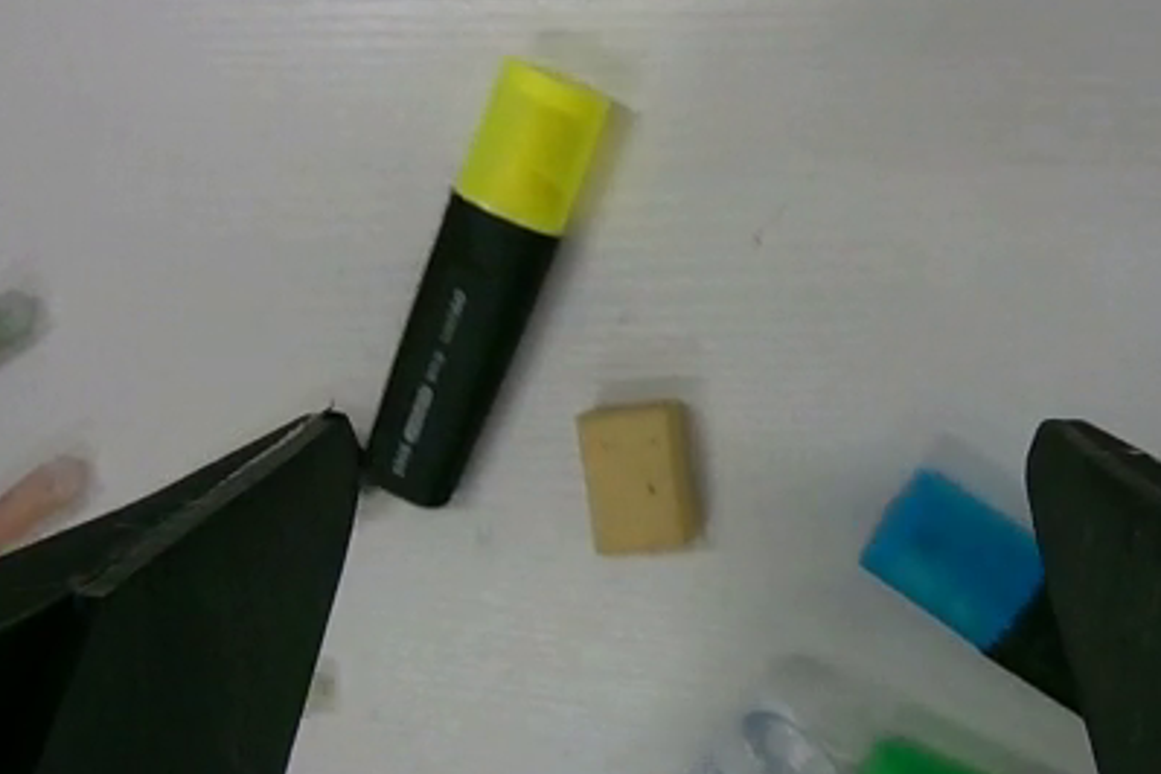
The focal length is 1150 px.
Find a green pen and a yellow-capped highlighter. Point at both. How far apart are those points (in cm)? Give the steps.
Green pen: at (1, 330), depth ≈ 28.8 cm
Yellow-capped highlighter: at (542, 126), depth ≈ 24.5 cm
Gap across the image ≈ 15.0 cm
Depth gap = 28.8 - 24.5 = 4.3 cm
Distance = √(gap across the image² + depth gap²) = √(15.0² + 4.3²) = 15.6 cm
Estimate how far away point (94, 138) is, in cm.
28.5
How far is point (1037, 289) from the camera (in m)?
0.243
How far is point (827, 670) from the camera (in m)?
0.261
